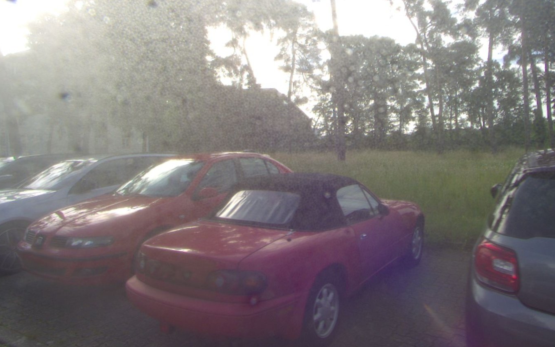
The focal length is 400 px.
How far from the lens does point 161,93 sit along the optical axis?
12.9 meters

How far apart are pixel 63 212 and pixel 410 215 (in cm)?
403

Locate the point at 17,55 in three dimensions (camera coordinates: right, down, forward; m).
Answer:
(-20.80, -9.15, 34.00)

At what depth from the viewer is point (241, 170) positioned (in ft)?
19.8

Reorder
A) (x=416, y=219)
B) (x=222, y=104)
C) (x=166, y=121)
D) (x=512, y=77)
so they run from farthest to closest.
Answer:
(x=512, y=77), (x=166, y=121), (x=222, y=104), (x=416, y=219)

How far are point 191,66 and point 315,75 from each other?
43.1 metres

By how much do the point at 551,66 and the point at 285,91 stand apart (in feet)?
108

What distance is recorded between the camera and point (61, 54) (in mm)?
13874

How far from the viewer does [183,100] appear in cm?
1371

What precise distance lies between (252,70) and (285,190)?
39.9 ft

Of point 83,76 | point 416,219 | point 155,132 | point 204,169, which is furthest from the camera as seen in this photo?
point 155,132

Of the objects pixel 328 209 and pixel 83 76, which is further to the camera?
pixel 83 76

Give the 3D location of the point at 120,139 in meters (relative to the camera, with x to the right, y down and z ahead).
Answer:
(-25.08, -5.34, 66.95)

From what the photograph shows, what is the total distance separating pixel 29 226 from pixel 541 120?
4794cm

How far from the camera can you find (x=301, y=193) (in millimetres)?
3557

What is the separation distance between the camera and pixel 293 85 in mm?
57680

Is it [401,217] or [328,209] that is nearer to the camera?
[328,209]

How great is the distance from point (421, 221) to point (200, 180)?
2929mm

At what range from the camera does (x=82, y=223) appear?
4462 millimetres

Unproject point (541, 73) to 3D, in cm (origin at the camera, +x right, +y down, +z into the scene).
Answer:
(3071, -1115, 4406)

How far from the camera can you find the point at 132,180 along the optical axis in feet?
19.6

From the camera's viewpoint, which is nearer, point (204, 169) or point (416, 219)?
point (416, 219)

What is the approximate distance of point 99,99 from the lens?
35.4 metres
